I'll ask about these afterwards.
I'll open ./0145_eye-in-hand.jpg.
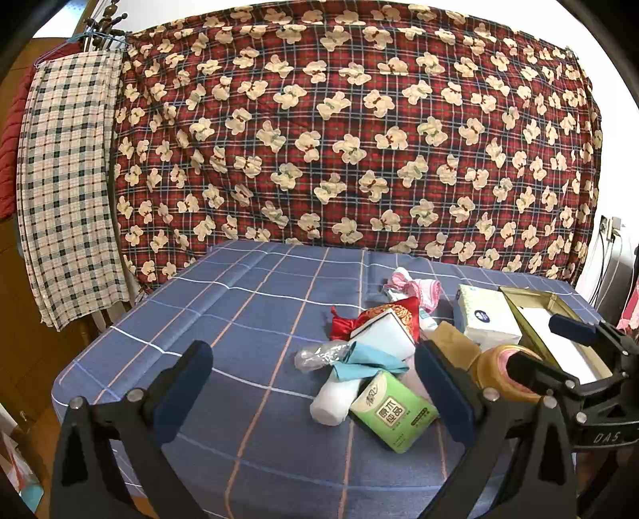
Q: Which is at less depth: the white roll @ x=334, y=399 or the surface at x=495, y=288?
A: The white roll @ x=334, y=399
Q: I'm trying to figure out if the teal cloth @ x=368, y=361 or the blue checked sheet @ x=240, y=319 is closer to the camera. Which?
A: The teal cloth
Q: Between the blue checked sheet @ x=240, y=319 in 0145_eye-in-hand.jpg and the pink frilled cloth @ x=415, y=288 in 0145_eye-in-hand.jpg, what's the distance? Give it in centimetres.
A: 27.2 cm
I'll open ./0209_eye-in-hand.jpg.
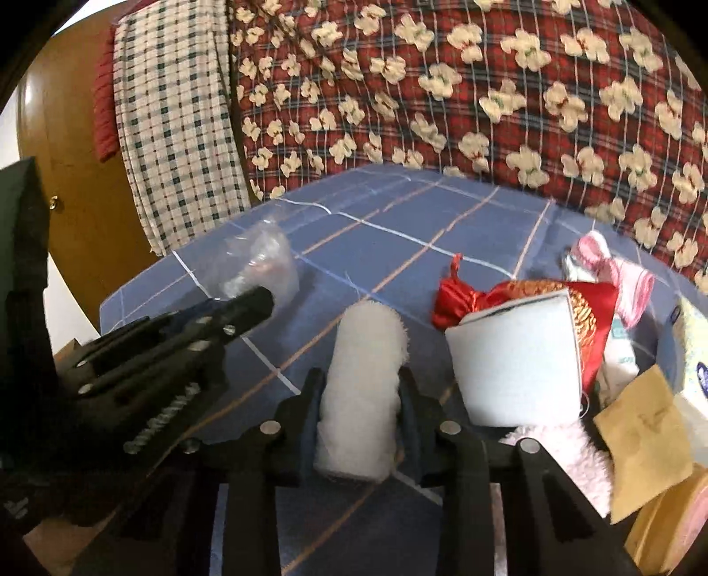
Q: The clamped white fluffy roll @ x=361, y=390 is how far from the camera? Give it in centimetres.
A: 9.8 cm
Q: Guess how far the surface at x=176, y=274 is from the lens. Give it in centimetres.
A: 25.5 cm
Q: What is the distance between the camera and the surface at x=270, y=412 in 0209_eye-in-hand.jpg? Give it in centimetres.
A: 13.8 cm
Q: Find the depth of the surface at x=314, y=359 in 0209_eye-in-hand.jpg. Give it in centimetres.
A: 16.5 cm
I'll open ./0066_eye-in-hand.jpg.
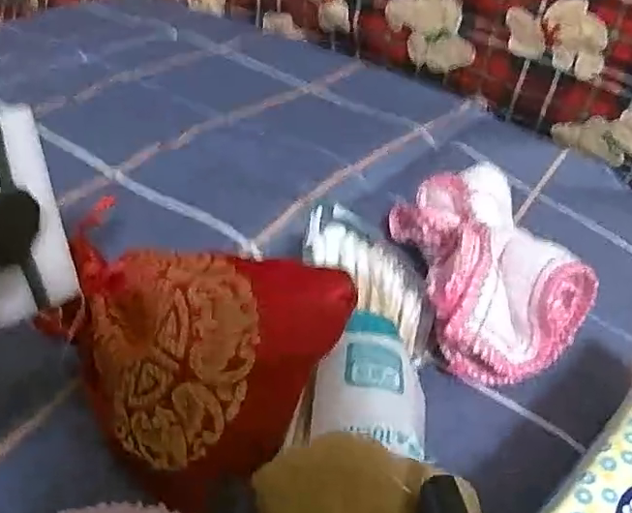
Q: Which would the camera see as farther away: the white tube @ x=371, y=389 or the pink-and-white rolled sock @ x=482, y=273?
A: The pink-and-white rolled sock
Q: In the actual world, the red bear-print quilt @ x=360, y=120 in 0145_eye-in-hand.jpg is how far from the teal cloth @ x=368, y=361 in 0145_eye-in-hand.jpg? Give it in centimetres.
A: 50.1 cm
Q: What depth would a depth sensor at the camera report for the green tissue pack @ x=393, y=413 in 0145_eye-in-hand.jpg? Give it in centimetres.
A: 17.3 cm
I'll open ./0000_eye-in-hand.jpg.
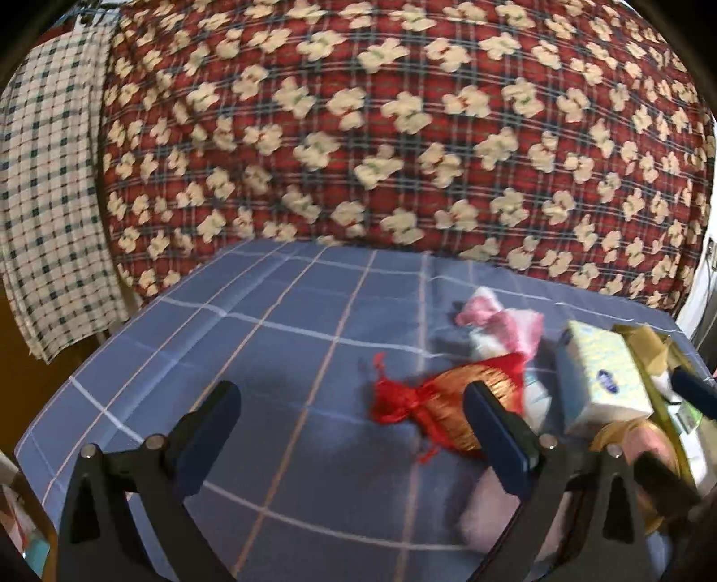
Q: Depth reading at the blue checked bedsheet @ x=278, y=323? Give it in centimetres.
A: 30.0 cm
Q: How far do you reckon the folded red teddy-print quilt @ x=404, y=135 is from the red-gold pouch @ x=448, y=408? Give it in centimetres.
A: 39.1 cm
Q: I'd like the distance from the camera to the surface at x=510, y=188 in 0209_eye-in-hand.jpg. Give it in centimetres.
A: 37.8 cm
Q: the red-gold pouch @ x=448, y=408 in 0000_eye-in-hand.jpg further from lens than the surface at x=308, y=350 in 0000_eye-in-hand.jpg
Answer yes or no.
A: No
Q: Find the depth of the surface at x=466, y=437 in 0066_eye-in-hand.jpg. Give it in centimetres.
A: 20.1 cm
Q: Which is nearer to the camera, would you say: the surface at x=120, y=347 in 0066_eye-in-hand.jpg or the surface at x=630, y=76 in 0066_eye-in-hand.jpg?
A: The surface at x=120, y=347 in 0066_eye-in-hand.jpg
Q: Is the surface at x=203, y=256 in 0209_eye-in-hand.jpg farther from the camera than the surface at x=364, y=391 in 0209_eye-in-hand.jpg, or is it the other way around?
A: The surface at x=203, y=256 in 0209_eye-in-hand.jpg
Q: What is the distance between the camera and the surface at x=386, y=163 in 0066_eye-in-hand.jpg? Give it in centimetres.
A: 34.1 cm
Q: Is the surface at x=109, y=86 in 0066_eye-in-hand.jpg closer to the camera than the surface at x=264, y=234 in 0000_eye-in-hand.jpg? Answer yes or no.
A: Yes
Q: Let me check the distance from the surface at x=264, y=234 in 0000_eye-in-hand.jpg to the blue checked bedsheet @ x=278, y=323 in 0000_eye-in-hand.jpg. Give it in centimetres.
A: 31.7 cm
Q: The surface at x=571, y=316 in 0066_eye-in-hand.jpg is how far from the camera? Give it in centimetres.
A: 21.3 cm
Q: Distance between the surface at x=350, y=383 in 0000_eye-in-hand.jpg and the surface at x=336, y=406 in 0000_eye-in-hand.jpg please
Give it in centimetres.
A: 2.7 cm
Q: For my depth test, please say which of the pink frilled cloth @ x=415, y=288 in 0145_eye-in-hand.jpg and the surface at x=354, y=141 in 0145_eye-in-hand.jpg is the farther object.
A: The surface at x=354, y=141 in 0145_eye-in-hand.jpg
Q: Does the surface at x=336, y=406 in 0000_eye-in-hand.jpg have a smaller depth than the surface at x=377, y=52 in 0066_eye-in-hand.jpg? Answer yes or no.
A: Yes
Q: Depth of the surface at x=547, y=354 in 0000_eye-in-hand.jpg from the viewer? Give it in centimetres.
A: 26.5 cm
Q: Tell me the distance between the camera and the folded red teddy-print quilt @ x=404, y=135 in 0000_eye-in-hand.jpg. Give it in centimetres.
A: 36.4 cm
